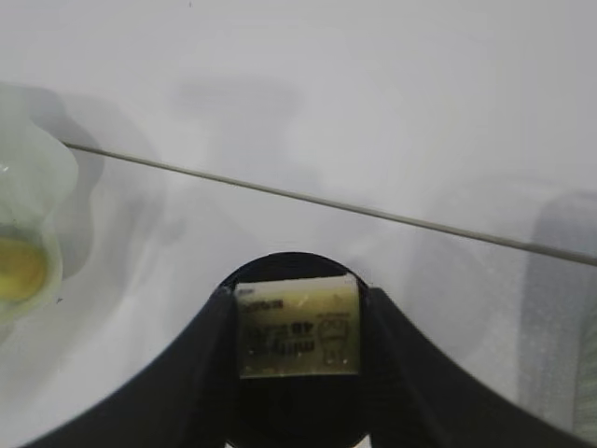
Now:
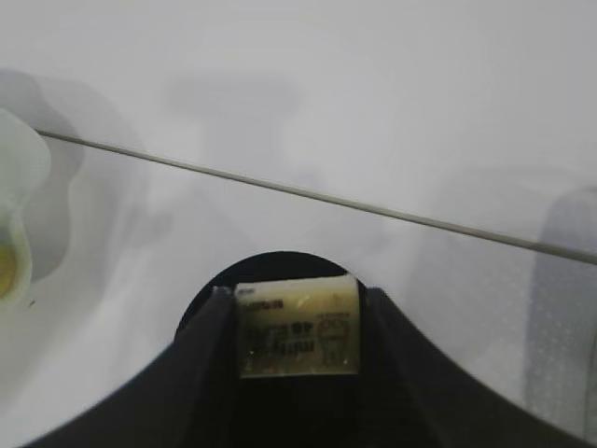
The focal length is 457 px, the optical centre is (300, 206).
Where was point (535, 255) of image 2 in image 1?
[528, 255]
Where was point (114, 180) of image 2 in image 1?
[133, 188]
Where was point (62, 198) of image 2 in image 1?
[85, 205]
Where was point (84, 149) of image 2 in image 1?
[104, 159]
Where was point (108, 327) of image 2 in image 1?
[129, 323]
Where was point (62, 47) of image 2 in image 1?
[84, 65]
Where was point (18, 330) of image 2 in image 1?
[46, 327]
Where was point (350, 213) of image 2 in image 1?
[352, 216]
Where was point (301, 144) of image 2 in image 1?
[307, 152]
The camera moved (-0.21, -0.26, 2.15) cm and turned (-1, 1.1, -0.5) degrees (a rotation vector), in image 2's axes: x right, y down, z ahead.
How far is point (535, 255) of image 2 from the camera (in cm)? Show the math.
Match in image 1: (528, 255)
Lens distortion: small
With the camera's turn undone = (528, 255) rotated by (1, -1.1, 0.5) degrees = (516, 248)
Disparity in x = 516 − 535 = -19 px
Pixels from centre = 516 − 300 = 216 px
Depth = (focal length × move right − pixels from centre × move ahead) / disparity = (457 × (-0.21) − 216 × 2.15) / (-19) = (-95.97 − 464.4) / (-19) = -560.37 / (-19) = 29.5 cm
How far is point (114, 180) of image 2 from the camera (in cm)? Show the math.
Match in image 1: (133, 188)
Lens distortion: small
With the camera's turn undone = (133, 188) rotated by (1, -1.1, 0.5) degrees = (123, 178)
Disparity in x = 123 − 114 = 9 px, too small to triangulate
Depth by eye ≈ 31.4 cm
